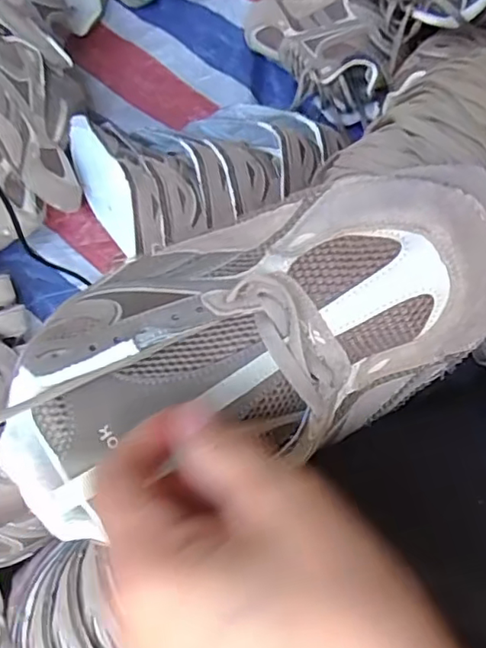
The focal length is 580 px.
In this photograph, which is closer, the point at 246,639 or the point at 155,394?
the point at 246,639

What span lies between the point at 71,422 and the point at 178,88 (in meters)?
0.836

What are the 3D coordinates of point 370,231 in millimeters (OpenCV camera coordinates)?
(57, -40, 261)

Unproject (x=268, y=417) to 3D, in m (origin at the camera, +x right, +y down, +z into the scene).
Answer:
(0.011, 0.043, 0.260)

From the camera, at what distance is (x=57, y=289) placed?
2.769 feet

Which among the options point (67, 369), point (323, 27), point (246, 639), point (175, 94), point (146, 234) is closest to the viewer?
point (246, 639)

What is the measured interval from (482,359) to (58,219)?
74.0cm

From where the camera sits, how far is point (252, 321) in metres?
0.265

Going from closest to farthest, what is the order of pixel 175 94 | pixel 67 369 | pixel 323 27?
1. pixel 67 369
2. pixel 323 27
3. pixel 175 94

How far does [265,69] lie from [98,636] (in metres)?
0.816

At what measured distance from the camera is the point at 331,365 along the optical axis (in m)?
0.269

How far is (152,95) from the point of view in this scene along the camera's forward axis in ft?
3.188

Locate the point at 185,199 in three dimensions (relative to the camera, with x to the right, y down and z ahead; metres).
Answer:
(-0.071, -0.151, 0.719)

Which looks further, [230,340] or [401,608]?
[230,340]

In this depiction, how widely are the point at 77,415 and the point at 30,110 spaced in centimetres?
69.3

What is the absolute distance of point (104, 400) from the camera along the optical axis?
0.245m

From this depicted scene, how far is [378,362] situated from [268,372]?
0.059 metres

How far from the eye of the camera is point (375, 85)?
760 millimetres

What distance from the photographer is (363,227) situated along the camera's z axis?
0.262 metres

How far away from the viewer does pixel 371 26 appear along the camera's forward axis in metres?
0.746

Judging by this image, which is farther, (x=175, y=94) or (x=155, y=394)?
(x=175, y=94)

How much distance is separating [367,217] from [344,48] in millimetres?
595

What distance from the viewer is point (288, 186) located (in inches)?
28.35
